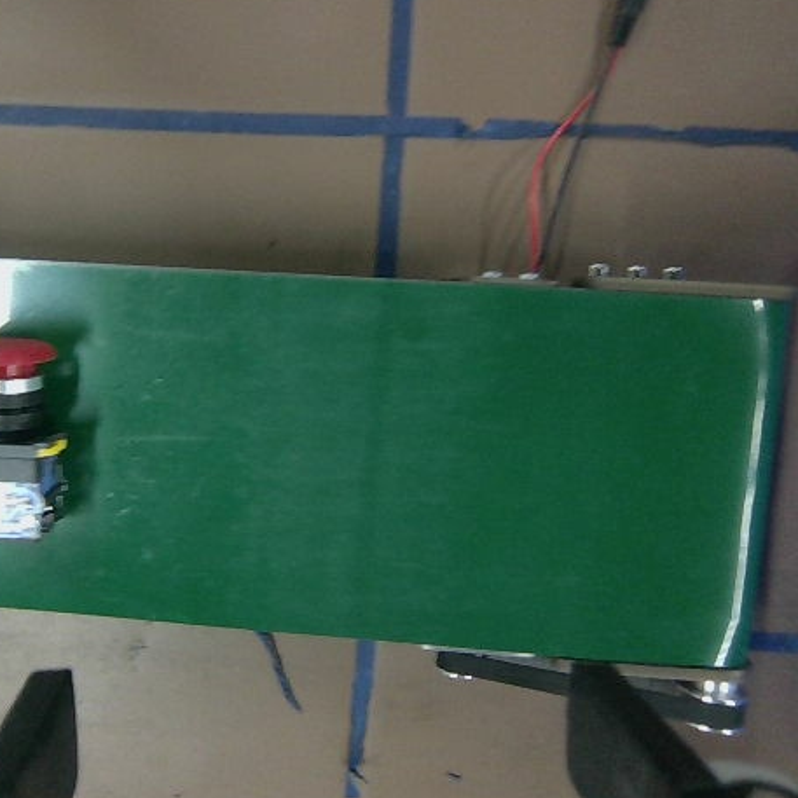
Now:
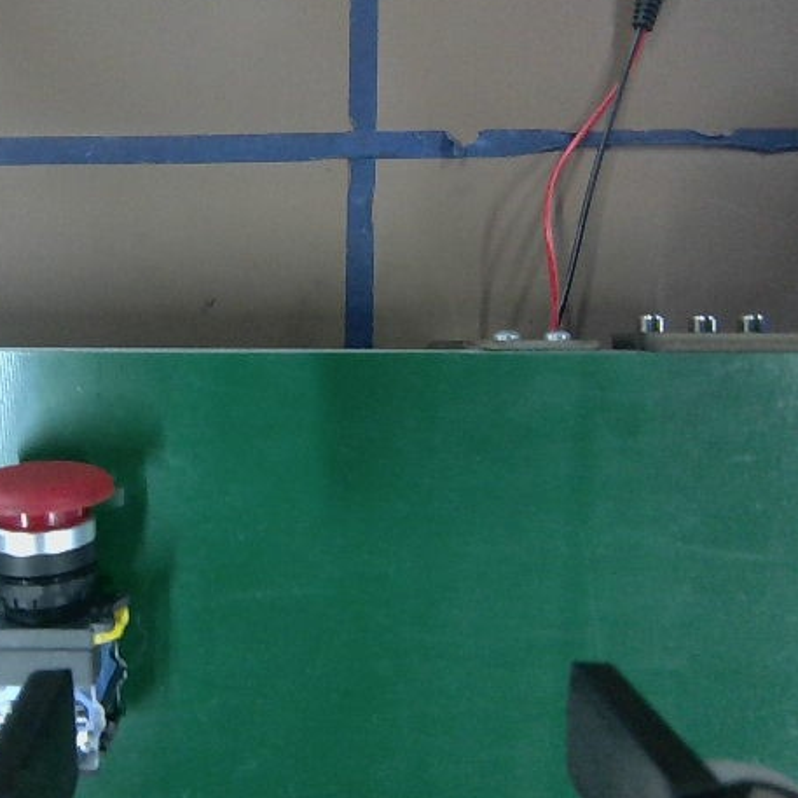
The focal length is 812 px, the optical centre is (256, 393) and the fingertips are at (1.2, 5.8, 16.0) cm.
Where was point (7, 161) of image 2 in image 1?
[121, 126]
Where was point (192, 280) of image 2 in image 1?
[259, 224]
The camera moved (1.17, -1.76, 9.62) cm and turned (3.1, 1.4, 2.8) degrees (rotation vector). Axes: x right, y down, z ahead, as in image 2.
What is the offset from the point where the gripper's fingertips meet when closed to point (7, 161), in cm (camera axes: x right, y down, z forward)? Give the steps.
Match in image 1: (121, 126)
Lens distortion: small
Without the rotation = (121, 126) rotated by (-3.1, -1.4, -2.8) degrees = (91, 180)
Shift in x = 91 − 7 = 84 px
Pixels from centre = 91 − 256 = -165 px
Depth = (focal length × move right − pixels from centre × move ahead) ÷ shift = (812 × 1.17 − (-165) × 9.62) ÷ 84 = (950.04 − (-1587.3)) ÷ 84 = 2537.34 ÷ 84 = 30.2 cm
Right of the camera = (x − centre x) × depth ÷ focal length = (7 − 256) × 30.2 ÷ 812 = -9.3 cm
Down from the camera = (y − centre y) × depth ÷ focal length = (161 − 393) × 30.2 ÷ 812 = -8.6 cm
From the fingertips = (right, down, depth) − fingertips = (-9.3, -8.6, 30.2) − (1.2, 5.8, 16.0) = (-10.5, -14.4, 14.2) cm
Would closing now pinch that exact spot? no
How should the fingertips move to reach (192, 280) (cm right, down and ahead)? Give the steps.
Match in image 1: (259, 224)
Lens distortion: small
Without the rotation = (259, 224) rotated by (-3.1, -1.4, -2.8) degrees = (232, 270)
Shift in x = 232 − 192 = 40 px
Pixels from centre = 232 − 256 = -24 px
Depth = (focal length × move right − pixels from centre × move ahead) ÷ shift = (812 × 1.17 − (-24) × 9.62) ÷ 40 = (950.04 − (-230.88)) ÷ 40 = 1180.92 ÷ 40 = 29.5 cm
Right of the camera = (x − centre x) × depth ÷ focal length = (192 − 256) × 29.5 ÷ 812 = -2.3 cm
Down from the camera = (y − centre y) × depth ÷ focal length = (280 − 393) × 29.5 ÷ 812 = -4.1 cm
From the fingertips = (right, down, depth) − fingertips = (-2.3, -4.1, 29.5) − (1.2, 5.8, 16.0) = (-3.5, -9.9, 13.5) cm
Would closing now pinch that exact spot? no
